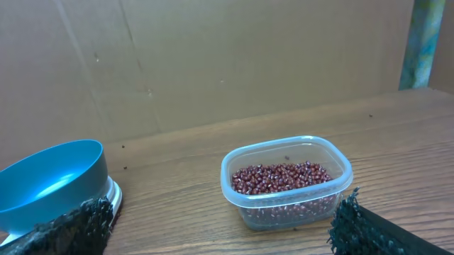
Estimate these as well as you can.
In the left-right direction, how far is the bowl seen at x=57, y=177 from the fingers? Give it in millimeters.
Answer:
left: 295 mm
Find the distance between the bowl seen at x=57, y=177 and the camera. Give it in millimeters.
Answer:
400 mm
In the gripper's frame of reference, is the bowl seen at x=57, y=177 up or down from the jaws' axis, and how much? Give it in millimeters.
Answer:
down: 177 mm
